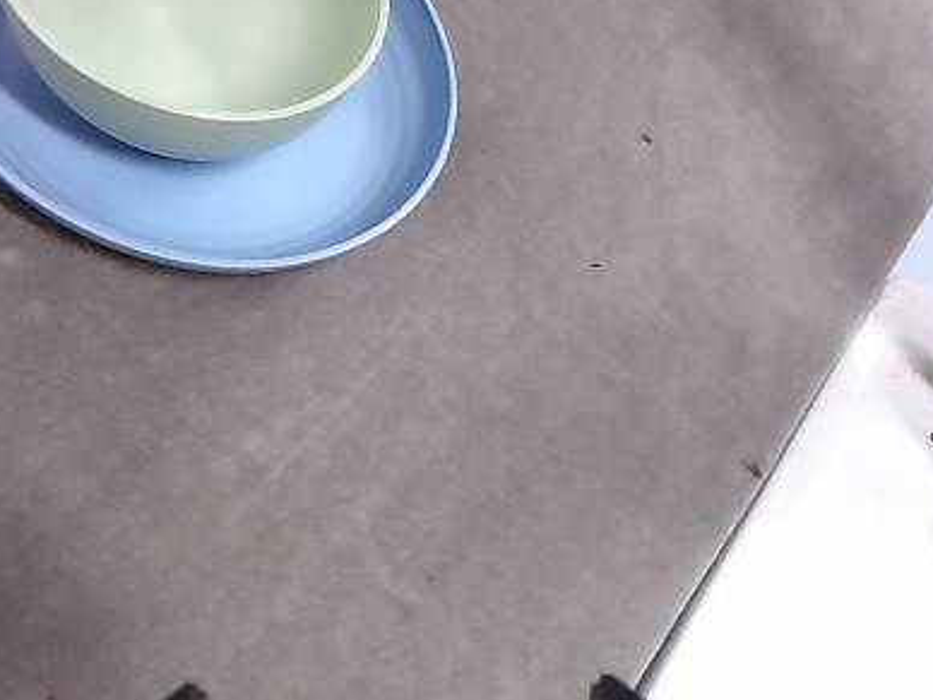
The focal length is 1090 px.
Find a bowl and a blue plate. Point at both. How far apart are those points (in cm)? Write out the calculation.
Bowl: at (200, 10), depth ~ 43.9 cm
Blue plate: at (284, 208), depth ~ 41.3 cm
Offset across the image ~ 9.2 cm
Depth offset = 43.9 - 41.3 = 2.6 cm
Straight-line distance = sqrt(offset across the image**2 + depth offset**2) = sqrt(9.2**2 + 2.6**2) = 9.6 cm
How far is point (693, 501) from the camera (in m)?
0.429
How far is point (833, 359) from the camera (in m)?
0.485
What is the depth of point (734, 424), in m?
0.451
